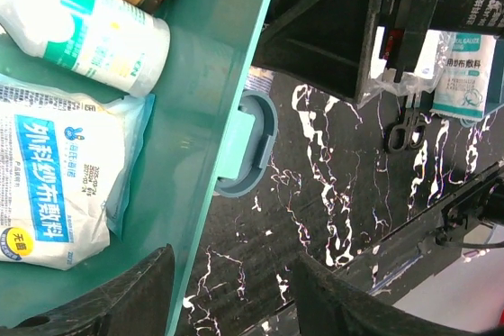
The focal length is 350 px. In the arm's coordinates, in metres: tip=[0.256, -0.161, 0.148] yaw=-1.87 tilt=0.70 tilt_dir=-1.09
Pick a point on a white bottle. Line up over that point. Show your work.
White bottle: at (99, 38)
Spot straight below the gripper: (141, 174)
Offset right in the image ~ -0.027 m
Offset up in the image ~ 0.086 m
Image right, in the arm's axes = (cos(yaw), sin(yaw)) = (cos(-1.87), sin(-1.87)) = (-0.295, -0.956)
Image up, in the arm's axes = (-sin(yaw), cos(yaw)) = (0.956, -0.295)
Move = offset right * image right + offset up * image up = -0.027 * (-0.295, -0.956) + 0.086 * (0.956, -0.295) = (0.090, 0.000) m
Goal = tip + move = (0.256, -0.161) + (0.090, 0.000) = (0.346, -0.161) m
Distance to move = sqrt(0.090**2 + 0.000**2) = 0.090 m
Lined up before moving (within 0.02 m)? 0.090 >= 0.02, so no
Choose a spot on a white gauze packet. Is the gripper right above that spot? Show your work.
White gauze packet: at (36, 181)
Spot straight below the gripper: (141, 174)
Offset right in the image ~ -0.066 m
Offset up in the image ~ 0.020 m
Image right, in the arm's axes = (cos(yaw), sin(yaw)) = (cos(-1.87), sin(-1.87)) = (-0.295, -0.956)
Image up, in the arm's axes = (-sin(yaw), cos(yaw)) = (0.956, -0.295)
Move = offset right * image right + offset up * image up = -0.066 * (-0.295, -0.956) + 0.020 * (0.956, -0.295) = (0.039, 0.057) m
Goal = tip + move = (0.256, -0.161) + (0.039, 0.057) = (0.295, -0.104) m
Distance to move = sqrt(0.039**2 + 0.057**2) = 0.069 m
Lined up (within 0.02 m)? 0.069 >= 0.02, so no
